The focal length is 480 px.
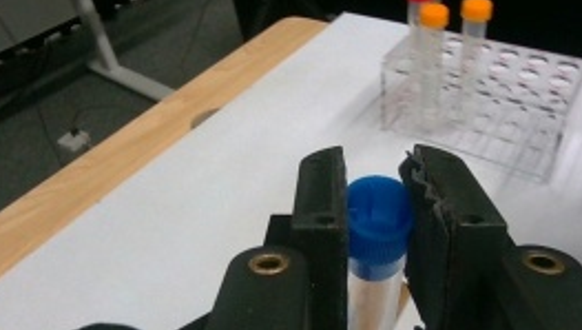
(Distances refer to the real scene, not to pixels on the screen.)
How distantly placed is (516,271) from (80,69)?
2.054m

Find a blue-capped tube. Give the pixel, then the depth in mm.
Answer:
[372,282], 98 mm

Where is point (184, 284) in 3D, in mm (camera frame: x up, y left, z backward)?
(-85, 75, -349)

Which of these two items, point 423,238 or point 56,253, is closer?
point 423,238

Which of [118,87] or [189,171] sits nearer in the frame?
[189,171]

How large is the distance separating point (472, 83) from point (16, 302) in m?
0.376

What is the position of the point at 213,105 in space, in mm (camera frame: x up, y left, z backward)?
(67, 86, -554)

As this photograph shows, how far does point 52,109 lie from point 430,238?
6.098 feet

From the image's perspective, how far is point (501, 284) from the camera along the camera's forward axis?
0.228 ft

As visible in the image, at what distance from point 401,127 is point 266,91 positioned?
0.159 meters

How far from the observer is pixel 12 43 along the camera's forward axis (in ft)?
5.387

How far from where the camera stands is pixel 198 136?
0.479 metres

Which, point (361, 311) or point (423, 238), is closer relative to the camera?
point (423, 238)

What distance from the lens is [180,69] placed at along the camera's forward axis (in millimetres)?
1816

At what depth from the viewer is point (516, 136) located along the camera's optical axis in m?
0.363

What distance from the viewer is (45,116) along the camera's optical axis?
5.579 ft

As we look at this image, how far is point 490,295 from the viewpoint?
0.074m

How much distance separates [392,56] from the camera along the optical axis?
407 millimetres
